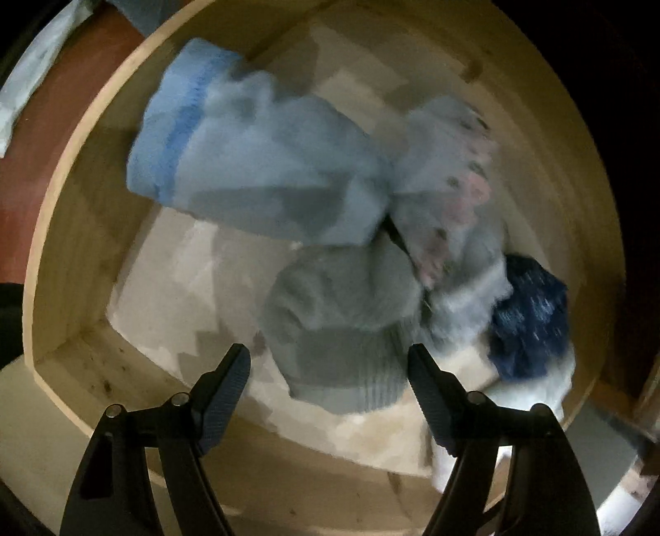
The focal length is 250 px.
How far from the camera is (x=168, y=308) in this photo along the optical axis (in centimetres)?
11.9

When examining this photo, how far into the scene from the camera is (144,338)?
0.391 feet

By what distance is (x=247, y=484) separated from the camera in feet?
0.346

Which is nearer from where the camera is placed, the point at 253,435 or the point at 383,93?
the point at 383,93

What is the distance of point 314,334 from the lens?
11.1 cm

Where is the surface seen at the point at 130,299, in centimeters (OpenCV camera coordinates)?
(-11.4, 1.1, 11.3)

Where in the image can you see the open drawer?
(62, 231)

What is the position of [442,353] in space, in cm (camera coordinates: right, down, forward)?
(6.5, 4.2, 13.0)

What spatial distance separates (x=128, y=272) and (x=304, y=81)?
0.140 meters

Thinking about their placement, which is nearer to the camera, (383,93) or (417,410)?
(383,93)

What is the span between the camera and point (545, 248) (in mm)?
149

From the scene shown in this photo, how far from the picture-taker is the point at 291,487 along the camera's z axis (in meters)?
0.121

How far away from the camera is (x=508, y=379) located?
13.8cm

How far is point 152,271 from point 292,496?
157 mm

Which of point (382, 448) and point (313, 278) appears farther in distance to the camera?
point (382, 448)

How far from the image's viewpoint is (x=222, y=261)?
0.119 m

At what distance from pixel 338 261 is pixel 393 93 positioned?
0.101m

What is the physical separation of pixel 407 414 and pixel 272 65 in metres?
0.237
